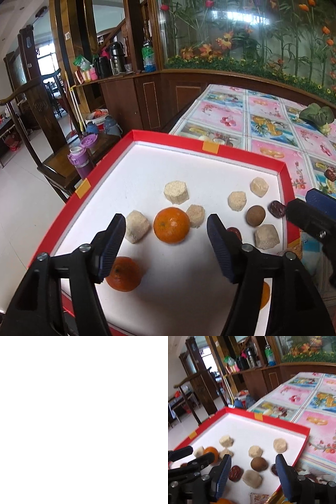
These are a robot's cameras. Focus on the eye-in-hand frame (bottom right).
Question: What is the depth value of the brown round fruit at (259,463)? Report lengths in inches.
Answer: 5.9

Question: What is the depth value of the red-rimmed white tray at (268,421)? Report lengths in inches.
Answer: 9.2

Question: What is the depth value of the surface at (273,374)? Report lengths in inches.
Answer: 52.4

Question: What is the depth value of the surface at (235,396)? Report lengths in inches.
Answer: 78.2

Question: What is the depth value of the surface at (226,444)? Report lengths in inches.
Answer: 8.4

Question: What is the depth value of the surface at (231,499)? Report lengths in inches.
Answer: 5.0

